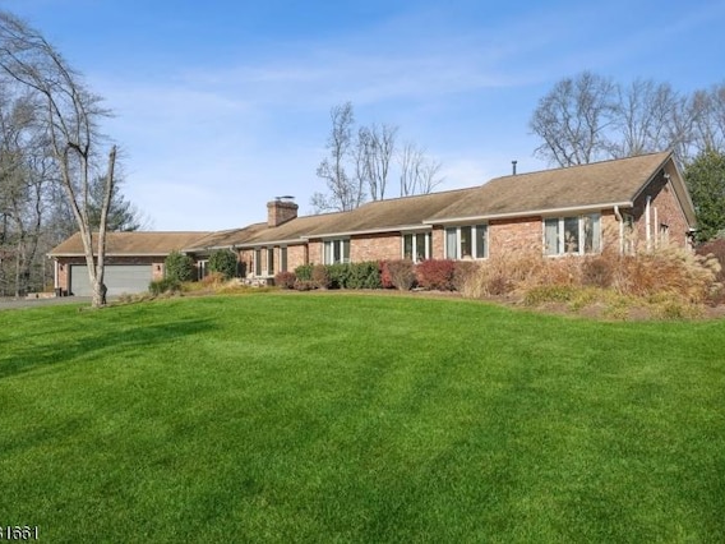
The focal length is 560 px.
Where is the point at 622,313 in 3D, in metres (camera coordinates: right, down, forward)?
(5.30, 0.85, 11.17)

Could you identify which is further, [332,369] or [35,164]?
[35,164]

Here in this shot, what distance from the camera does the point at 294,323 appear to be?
37.8ft

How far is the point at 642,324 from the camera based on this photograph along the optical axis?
10291 millimetres

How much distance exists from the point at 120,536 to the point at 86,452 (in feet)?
5.48

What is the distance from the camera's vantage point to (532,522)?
3.51m

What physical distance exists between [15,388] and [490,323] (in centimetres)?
771

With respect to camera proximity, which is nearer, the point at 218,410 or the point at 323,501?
the point at 323,501

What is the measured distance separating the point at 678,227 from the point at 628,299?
43.7 ft

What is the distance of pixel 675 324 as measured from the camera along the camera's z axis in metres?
10.2

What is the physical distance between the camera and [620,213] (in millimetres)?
17448

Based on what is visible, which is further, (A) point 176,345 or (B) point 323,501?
(A) point 176,345

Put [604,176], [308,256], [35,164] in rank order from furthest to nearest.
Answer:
[35,164] → [308,256] → [604,176]

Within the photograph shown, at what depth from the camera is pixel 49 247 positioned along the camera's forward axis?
44099 millimetres

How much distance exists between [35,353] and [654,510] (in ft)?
31.4

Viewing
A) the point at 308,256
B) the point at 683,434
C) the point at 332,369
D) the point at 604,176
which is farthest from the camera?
the point at 308,256

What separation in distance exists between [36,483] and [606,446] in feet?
15.0

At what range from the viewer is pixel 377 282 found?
21633 mm

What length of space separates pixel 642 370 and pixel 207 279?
74.9 ft

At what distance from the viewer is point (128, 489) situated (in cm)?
415

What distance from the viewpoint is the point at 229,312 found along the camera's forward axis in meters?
13.8

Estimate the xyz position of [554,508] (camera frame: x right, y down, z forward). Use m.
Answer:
(1.29, 1.58, 3.68)

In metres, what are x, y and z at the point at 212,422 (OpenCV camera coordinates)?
(-1.49, 1.49, 5.56)
